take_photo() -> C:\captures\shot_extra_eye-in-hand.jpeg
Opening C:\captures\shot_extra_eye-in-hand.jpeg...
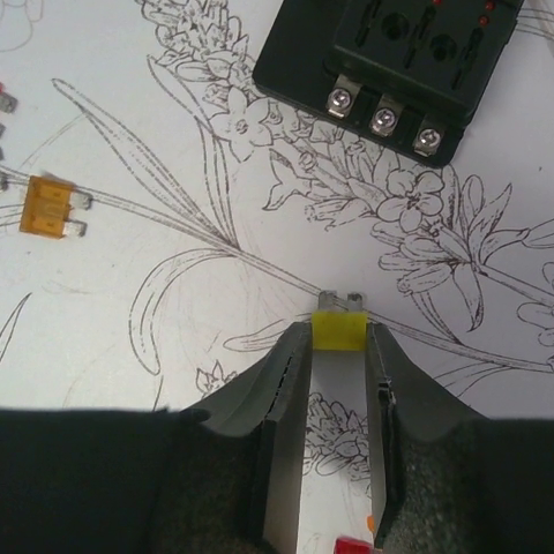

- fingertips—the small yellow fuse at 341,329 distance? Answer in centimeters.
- 0.6 cm
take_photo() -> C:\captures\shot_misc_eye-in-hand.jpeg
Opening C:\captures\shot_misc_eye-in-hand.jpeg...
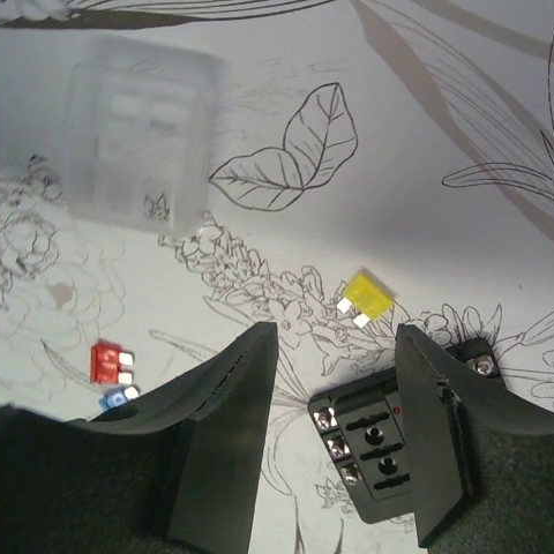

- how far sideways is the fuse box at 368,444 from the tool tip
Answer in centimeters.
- right 1.6 cm
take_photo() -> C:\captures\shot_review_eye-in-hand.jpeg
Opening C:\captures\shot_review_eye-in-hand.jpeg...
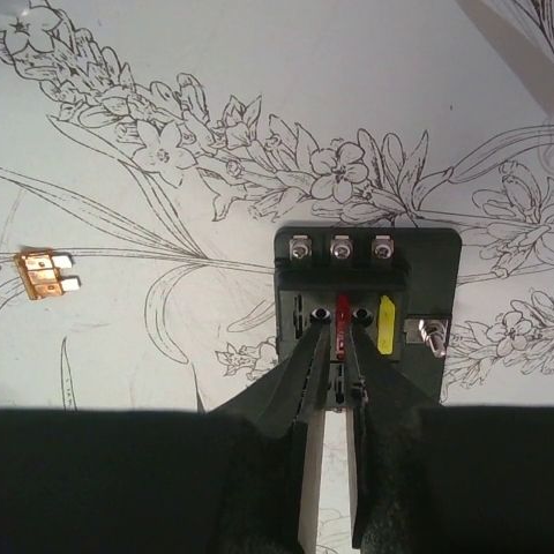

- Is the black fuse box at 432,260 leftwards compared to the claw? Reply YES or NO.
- NO
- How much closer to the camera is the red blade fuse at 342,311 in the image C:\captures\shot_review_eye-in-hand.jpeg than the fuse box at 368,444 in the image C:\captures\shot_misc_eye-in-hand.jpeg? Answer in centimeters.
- 2.9 cm
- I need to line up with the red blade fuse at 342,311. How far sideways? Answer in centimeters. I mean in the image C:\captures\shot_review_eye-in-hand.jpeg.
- right 0.5 cm
